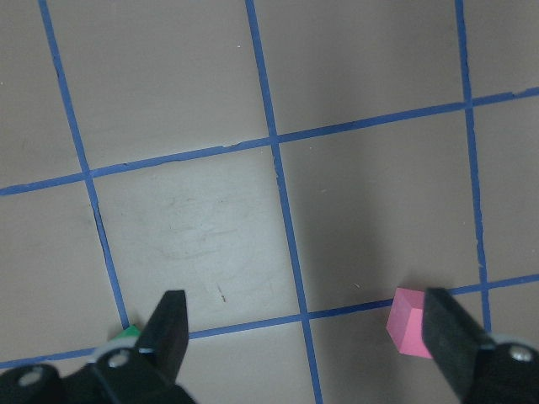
fingertips to the pink cube at pixel (405,321)	0.134 m to the right, 0.163 m down, 0.278 m forward.
